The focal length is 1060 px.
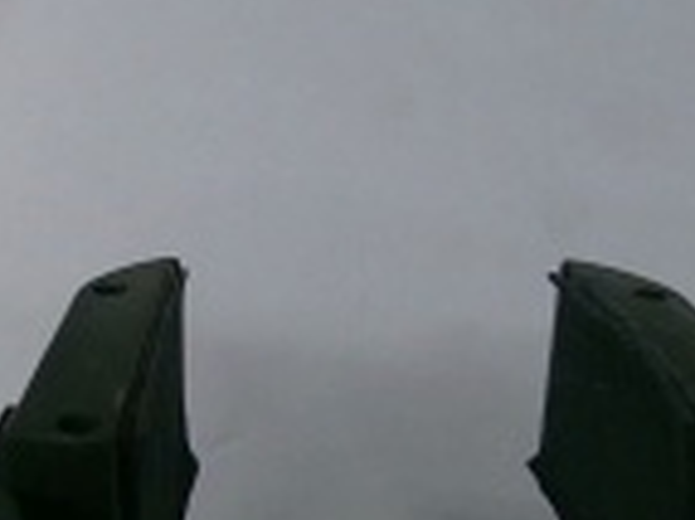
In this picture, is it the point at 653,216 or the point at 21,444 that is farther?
the point at 653,216

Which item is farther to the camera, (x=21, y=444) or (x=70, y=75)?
(x=70, y=75)

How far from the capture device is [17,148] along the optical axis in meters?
0.161

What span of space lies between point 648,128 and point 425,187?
3.4 cm

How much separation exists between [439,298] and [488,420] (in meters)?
0.019

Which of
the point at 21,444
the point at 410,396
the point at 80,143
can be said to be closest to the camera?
the point at 21,444

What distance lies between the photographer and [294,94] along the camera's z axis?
165 mm

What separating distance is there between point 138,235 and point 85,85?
34 millimetres

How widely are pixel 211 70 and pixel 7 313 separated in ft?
0.172

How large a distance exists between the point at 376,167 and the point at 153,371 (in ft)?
0.251

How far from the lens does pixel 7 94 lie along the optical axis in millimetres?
169

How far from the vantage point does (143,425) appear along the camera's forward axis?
3.09 inches

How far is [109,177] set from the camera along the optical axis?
157mm

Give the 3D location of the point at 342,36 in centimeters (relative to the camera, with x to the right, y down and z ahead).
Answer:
(-0.1, -3.6, 17.2)

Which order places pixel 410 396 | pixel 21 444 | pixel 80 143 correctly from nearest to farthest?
pixel 21 444 → pixel 410 396 → pixel 80 143

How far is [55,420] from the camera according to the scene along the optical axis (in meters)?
0.075

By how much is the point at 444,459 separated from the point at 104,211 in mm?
62

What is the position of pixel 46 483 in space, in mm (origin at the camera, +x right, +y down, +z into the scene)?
(-21, 16, 72)

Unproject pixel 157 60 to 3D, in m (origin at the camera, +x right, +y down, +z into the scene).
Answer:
(-0.031, -0.032, 0.172)

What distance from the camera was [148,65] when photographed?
17.1cm

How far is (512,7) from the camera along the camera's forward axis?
0.175 m

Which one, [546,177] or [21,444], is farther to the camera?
[546,177]

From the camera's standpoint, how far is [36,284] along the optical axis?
0.477 ft
